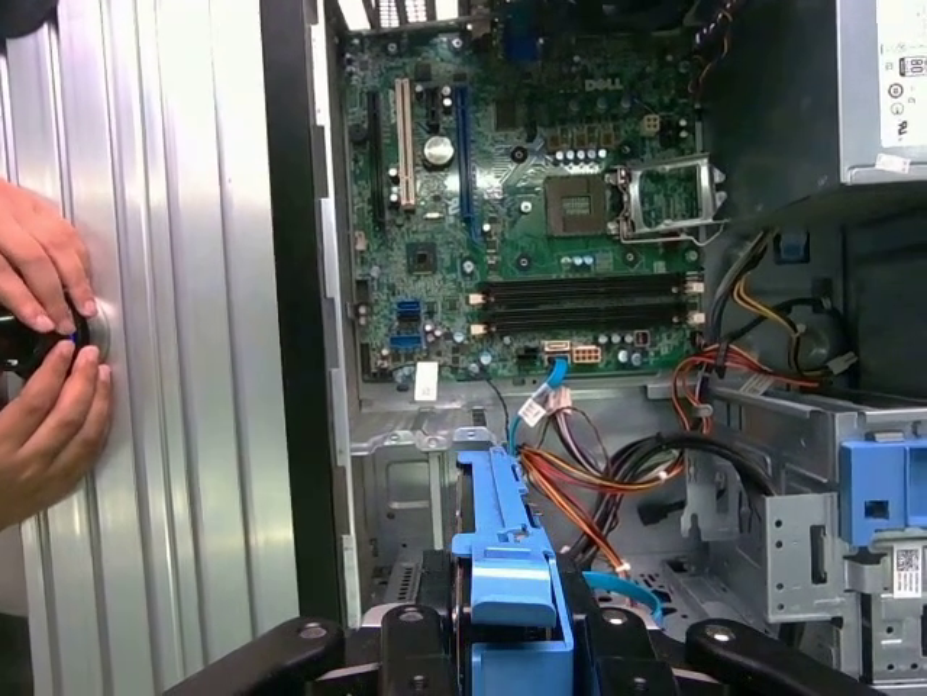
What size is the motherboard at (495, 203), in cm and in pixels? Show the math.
Actual size ≈ 24.7 cm
Edge pixels: (350, 208), (703, 196)
Apparent size = √((703 - 350)² + (208 - 196)²) = 353 px
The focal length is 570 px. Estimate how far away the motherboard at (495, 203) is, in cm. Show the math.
Distance = focal length · actual size / apparent size = 570 · 24.7 / 353 = 39.9 cm
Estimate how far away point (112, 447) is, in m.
0.43
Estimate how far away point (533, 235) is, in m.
0.41
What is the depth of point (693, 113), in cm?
39.9
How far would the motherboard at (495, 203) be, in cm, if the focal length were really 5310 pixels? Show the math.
Distance = focal length · actual size / apparent size = 5310 · 24.7 / 353 = 371.5 cm
